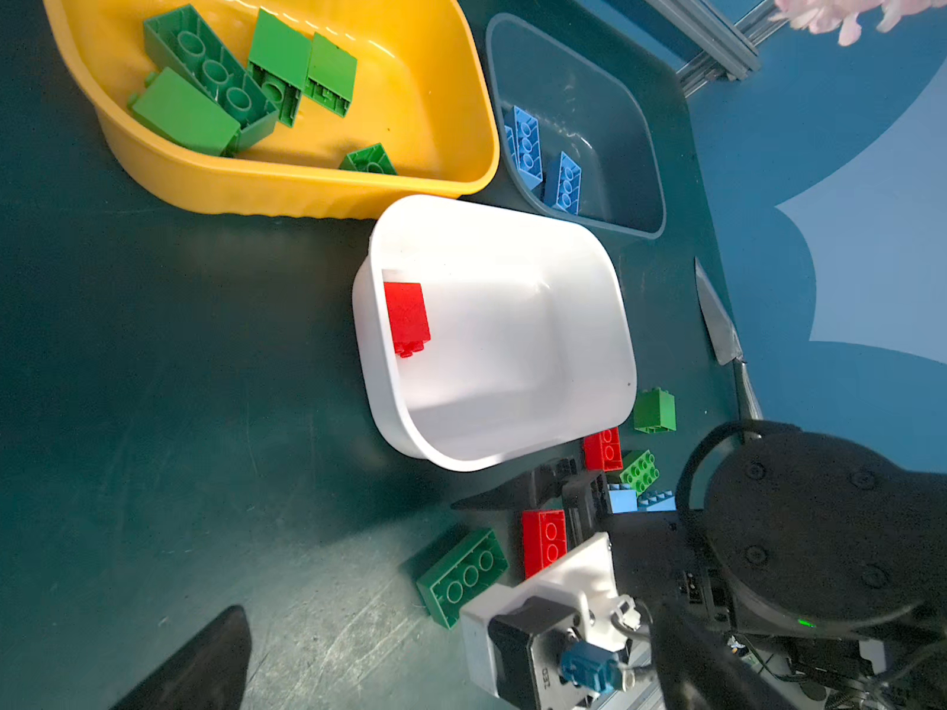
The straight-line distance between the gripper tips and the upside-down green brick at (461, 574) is 0.197 m.
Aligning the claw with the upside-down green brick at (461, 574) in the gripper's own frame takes 0.011 m right and 0.145 m down.
